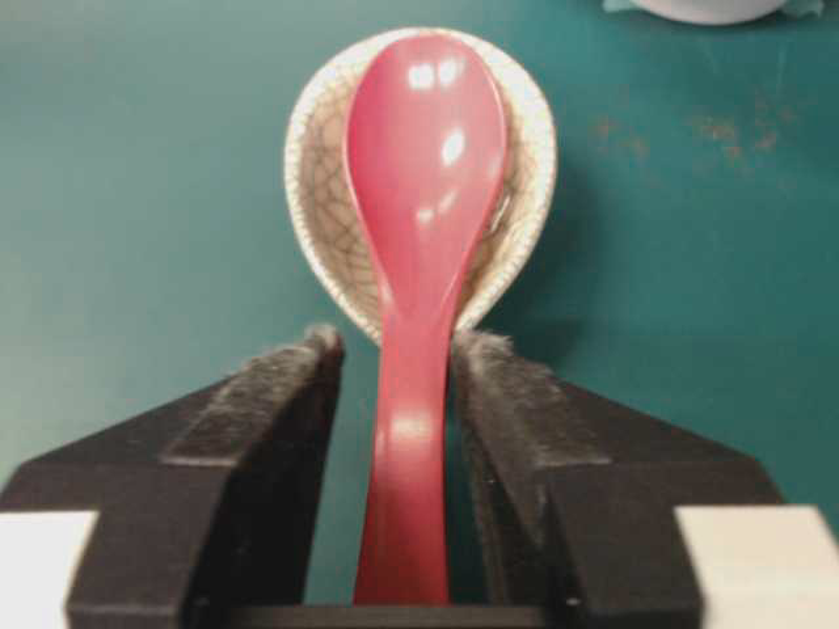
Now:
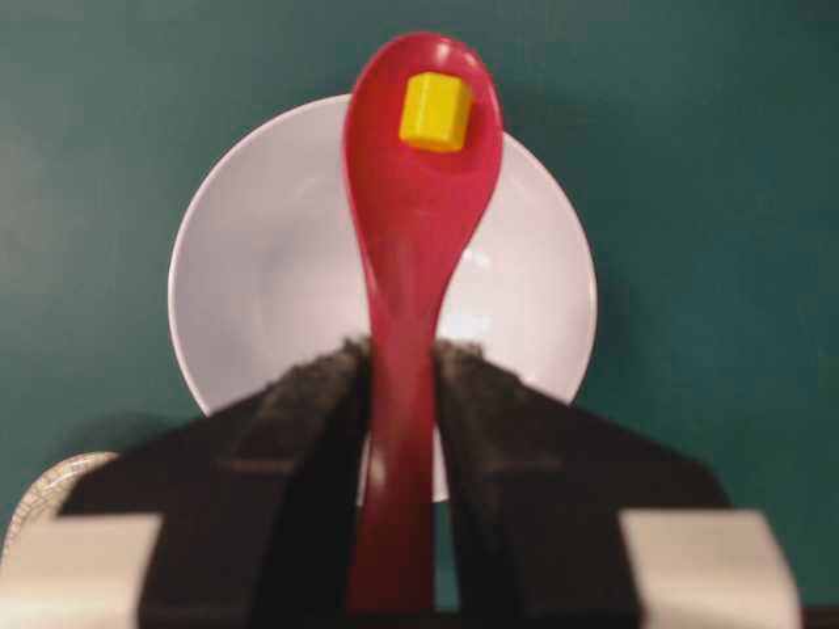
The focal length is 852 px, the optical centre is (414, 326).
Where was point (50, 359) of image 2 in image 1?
[290, 21]
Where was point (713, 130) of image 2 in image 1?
out of view
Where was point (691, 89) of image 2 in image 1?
out of view
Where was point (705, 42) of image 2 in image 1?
out of view
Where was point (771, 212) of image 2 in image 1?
out of view
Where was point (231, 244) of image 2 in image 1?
out of view
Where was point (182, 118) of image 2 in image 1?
out of view
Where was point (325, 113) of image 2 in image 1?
out of view
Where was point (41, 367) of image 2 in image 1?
[280, 29]
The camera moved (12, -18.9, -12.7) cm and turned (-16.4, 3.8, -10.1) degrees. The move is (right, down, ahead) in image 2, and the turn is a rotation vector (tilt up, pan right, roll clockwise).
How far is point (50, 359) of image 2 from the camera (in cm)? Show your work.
Match in image 1: (290, 21)
Lens distortion: small
Corrected for the turn = (290, 21) rotated by (16.4, -3.8, 10.1) degrees = (295, -327)
Disparity in y = -327 − 359 = -686 px
Pixels from centre = -327 − 326 = -653 px
Depth = (focal length × move down − pixels from centre × move ahead) ÷ disparity = (852 × (-18.9) − (-653) × (-12.7)) ÷ (-686) = (-16102.8 − 8293.1) ÷ (-686) = -24395.9 ÷ (-686) = 35.6 cm
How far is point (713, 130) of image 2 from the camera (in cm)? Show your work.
Match in image 1: out of view, so can't triangulate
Depth ≈ 41.4 cm
